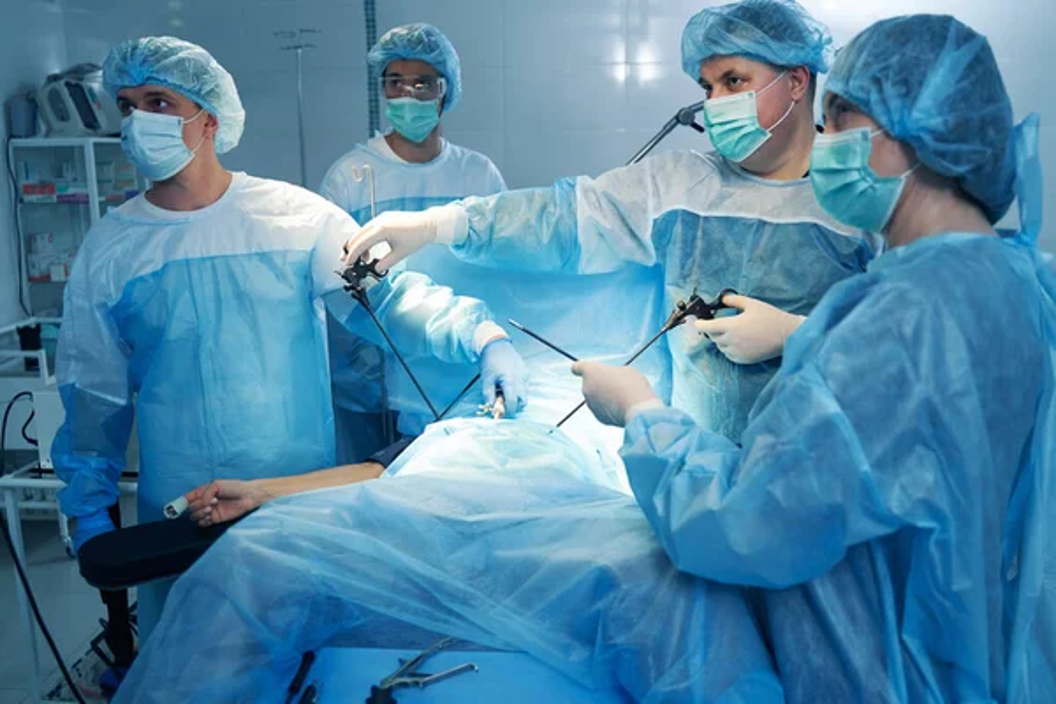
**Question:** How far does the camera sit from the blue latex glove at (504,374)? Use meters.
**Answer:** roughly 2.204 m

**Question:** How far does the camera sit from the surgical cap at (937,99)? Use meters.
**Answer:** roughly 1.543 m

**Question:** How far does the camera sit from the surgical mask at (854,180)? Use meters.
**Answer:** roughly 1.603 m

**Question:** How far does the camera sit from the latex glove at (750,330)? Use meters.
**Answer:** roughly 1.956 m

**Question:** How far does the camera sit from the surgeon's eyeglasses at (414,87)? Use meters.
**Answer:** roughly 2.810 m

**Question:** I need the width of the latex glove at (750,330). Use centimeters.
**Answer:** roughly 9.6 cm

